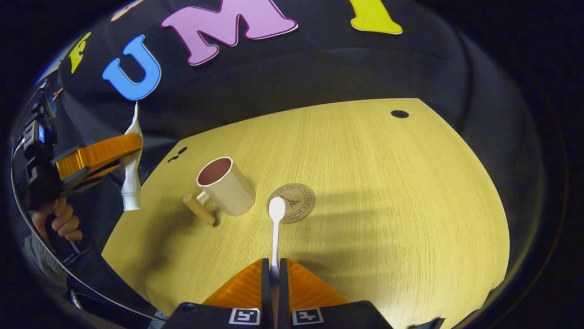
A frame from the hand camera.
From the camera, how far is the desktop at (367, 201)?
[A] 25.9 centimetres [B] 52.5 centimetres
A
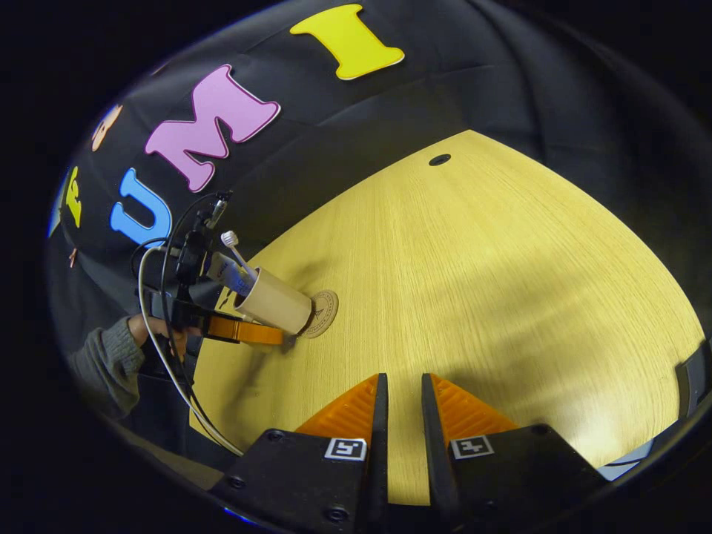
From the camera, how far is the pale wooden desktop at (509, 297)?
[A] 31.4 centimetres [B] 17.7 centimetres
B
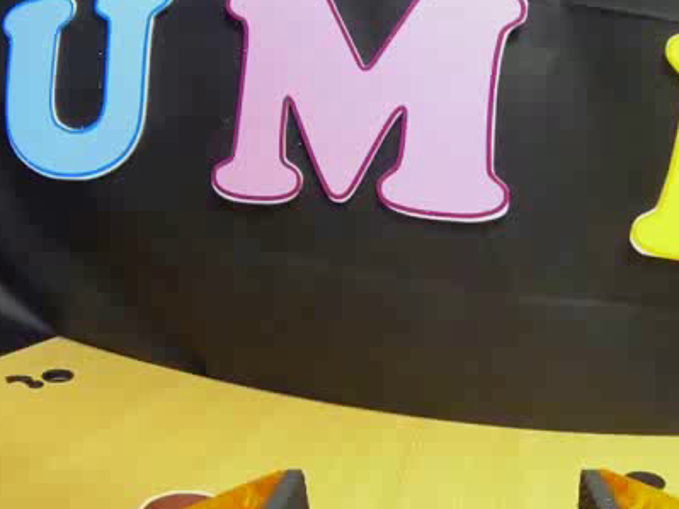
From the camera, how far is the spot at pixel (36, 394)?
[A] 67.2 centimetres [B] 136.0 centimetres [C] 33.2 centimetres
A
